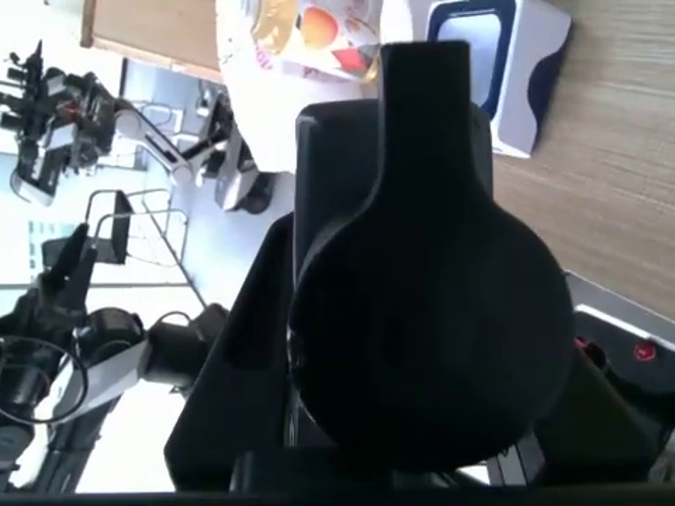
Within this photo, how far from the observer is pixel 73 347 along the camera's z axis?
548mm

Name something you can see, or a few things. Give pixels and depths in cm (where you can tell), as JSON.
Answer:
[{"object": "white scanner", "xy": [502, 63], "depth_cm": 32.8}, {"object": "black bottle", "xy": [426, 294]}]

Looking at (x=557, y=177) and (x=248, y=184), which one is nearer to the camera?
(x=557, y=177)

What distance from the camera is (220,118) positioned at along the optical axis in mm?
2258

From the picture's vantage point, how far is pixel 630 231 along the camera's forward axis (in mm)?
305

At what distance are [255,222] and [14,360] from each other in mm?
1854

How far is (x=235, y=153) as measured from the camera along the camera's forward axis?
6.724ft

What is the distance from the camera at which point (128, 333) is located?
575mm

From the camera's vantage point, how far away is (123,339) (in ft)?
1.868

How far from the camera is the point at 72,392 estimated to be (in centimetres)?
54.6

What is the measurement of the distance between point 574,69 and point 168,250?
3.384 m

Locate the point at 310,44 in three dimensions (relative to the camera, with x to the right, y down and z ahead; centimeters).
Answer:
(-2.9, -21.7, 47.5)

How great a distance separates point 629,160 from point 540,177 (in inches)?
2.49

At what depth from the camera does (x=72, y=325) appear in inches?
21.51

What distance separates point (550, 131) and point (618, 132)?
0.050 metres

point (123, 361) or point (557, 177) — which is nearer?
point (557, 177)

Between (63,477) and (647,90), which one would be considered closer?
(647,90)

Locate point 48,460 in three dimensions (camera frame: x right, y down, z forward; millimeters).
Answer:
(-357, 257, 560)
